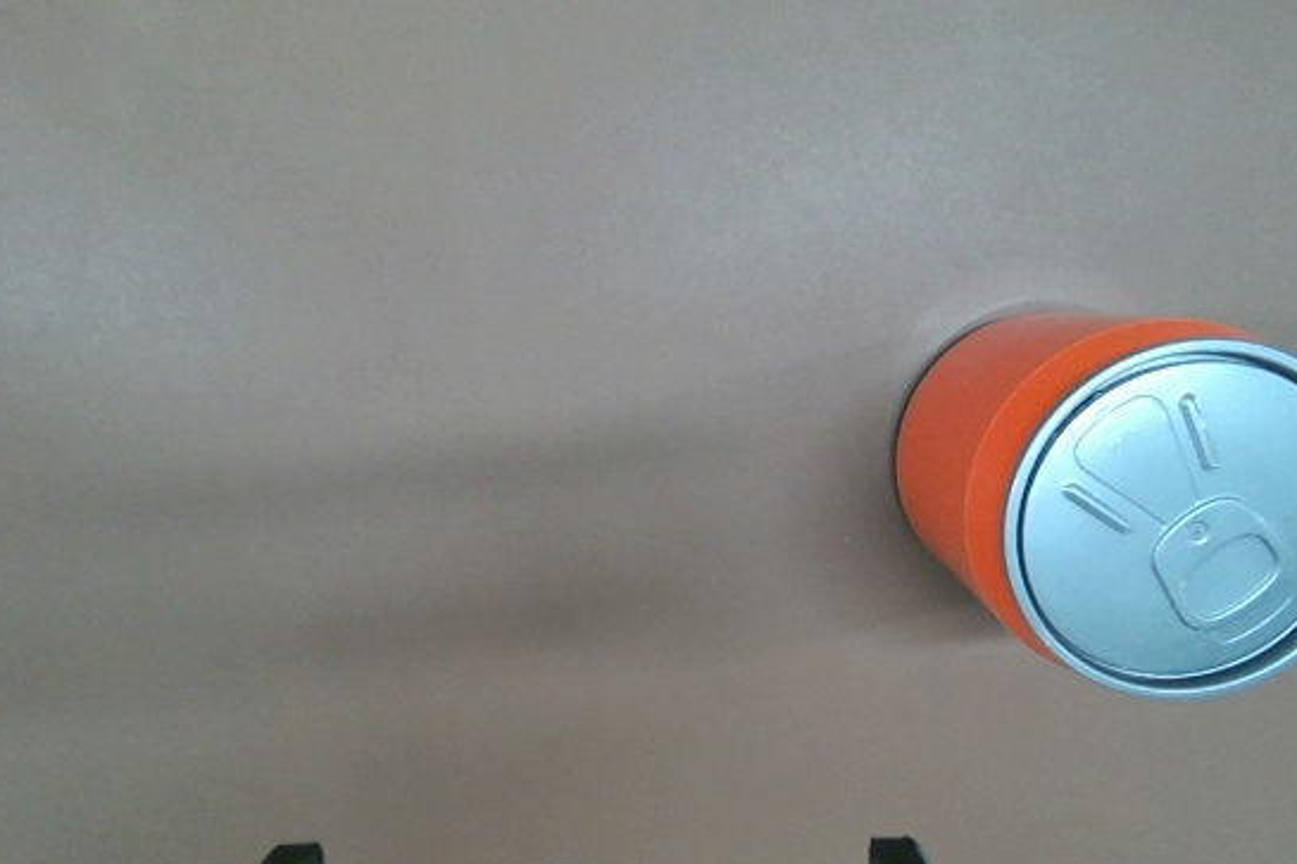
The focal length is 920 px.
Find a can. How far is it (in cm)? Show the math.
Location: (1155, 491)
Edges: (1055, 657), (1221, 325)
Span in the image = √((1221 − 1055)² + (657 − 325)²) = 371 px
True span ≈ 16.3 cm
Depth = focal length × true span / span in the image = 920 × 16.3 / 371 = 40.4 cm
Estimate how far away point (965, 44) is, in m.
0.549
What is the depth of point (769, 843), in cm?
68.2
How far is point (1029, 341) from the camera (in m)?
0.484
